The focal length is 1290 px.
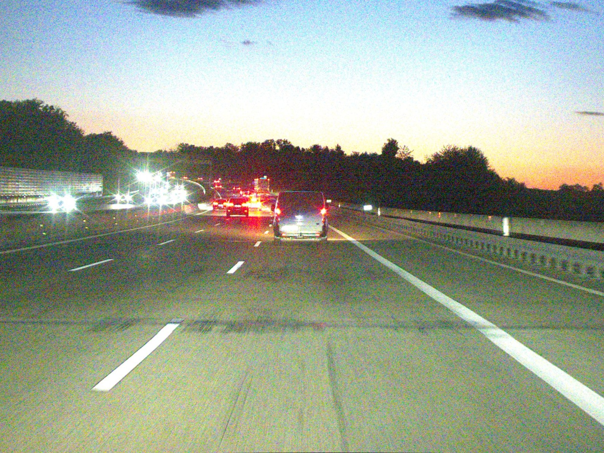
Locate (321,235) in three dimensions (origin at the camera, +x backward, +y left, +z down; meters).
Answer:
(-45.11, -0.66, 0.32)

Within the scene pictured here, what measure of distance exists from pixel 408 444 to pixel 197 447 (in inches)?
54.0

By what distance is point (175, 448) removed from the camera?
8196 mm

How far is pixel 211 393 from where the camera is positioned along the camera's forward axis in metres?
10.6

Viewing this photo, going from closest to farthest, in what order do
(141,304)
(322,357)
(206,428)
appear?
(206,428), (322,357), (141,304)

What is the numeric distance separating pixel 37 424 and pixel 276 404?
191 cm

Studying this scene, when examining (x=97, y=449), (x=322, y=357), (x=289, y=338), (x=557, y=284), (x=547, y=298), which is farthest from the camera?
(x=557, y=284)

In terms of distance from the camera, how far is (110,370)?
11.9 m

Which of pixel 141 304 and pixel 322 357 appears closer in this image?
pixel 322 357

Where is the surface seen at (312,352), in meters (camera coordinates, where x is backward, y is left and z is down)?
(-13.65, -0.11, 1.32)

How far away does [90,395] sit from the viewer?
10378 millimetres

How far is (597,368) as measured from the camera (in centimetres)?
1246

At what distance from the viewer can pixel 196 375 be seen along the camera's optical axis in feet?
38.2

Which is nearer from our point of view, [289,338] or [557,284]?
[289,338]

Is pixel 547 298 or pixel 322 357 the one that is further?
pixel 547 298

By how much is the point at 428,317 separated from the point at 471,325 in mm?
1316

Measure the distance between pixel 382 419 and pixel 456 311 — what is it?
32.1 feet

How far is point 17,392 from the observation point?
413 inches

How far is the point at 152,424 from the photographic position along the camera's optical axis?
9.11 metres

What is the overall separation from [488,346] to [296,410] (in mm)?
5011

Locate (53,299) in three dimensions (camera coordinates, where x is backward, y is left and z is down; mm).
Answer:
(-19978, 3832, 1117)

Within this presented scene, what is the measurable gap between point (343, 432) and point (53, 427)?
1.98 m

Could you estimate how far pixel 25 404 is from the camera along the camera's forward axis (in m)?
9.88
